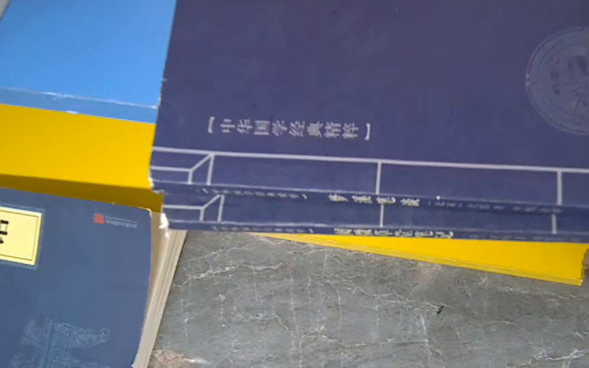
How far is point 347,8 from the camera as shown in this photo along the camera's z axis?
0.141 m

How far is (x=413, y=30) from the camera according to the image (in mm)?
135

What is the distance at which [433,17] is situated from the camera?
0.441 ft

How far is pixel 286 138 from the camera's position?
0.131 m

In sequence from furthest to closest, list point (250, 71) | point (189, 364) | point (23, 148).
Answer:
1. point (23, 148)
2. point (189, 364)
3. point (250, 71)

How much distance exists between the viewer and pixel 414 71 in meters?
0.130

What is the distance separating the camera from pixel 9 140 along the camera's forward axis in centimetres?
36.9

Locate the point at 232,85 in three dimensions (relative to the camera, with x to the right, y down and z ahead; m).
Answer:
(-0.016, -0.025, 0.140)

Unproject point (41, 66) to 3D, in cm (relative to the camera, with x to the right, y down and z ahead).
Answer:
(-9.2, -4.0, 19.9)

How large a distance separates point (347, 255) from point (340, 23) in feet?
0.573

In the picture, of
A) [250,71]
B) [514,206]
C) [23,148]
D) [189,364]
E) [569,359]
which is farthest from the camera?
[23,148]

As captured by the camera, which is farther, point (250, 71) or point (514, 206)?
point (250, 71)

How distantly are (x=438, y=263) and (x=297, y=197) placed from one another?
174 mm

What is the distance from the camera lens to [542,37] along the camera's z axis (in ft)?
0.412

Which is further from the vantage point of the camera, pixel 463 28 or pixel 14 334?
pixel 14 334

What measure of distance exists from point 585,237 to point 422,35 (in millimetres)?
71

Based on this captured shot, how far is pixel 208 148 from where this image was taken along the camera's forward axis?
13.4 cm

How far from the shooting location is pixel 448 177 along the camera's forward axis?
119 mm

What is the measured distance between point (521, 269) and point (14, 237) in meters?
0.311

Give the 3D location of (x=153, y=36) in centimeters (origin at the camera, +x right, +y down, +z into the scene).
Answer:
(-5.0, -5.1, 19.3)

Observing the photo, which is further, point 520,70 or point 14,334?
point 14,334

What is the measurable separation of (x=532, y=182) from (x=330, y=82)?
0.199 feet

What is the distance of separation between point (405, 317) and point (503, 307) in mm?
58
